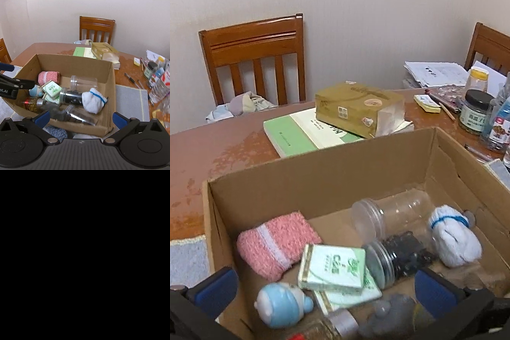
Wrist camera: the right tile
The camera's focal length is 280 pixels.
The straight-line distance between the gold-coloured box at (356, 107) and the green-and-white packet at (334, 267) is 265 millimeters.
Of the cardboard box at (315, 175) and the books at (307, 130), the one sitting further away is the books.
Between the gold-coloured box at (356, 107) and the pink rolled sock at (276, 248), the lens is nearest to the pink rolled sock.
